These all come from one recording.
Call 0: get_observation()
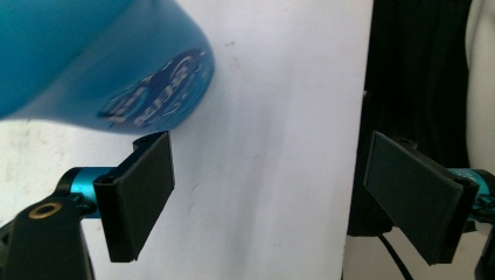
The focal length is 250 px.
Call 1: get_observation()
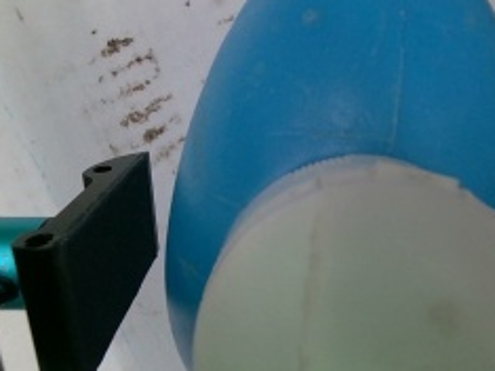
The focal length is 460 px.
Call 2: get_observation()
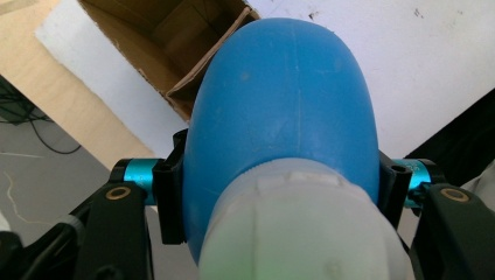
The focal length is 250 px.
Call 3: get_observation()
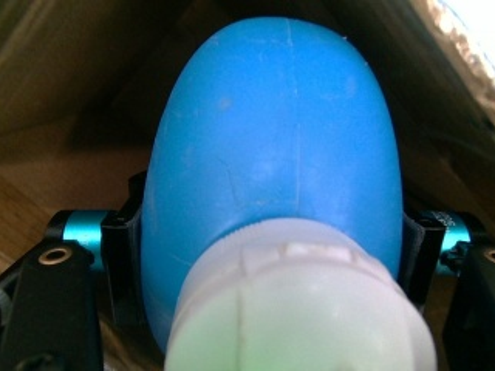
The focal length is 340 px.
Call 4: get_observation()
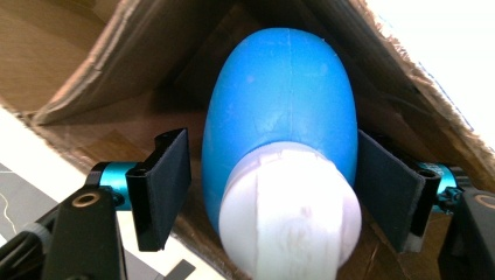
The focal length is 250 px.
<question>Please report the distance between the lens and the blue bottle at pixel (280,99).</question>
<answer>7.8 centimetres.</answer>
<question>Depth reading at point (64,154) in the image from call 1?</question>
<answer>23.5 centimetres.</answer>
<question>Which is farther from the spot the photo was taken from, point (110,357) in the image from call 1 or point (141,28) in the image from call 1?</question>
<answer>Point (110,357) in the image from call 1.</answer>
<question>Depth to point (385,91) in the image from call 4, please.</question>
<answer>10.4 centimetres.</answer>
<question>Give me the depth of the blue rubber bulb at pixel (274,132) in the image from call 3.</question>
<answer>7.1 centimetres.</answer>
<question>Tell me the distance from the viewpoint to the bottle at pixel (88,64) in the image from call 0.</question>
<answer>8.0 centimetres.</answer>
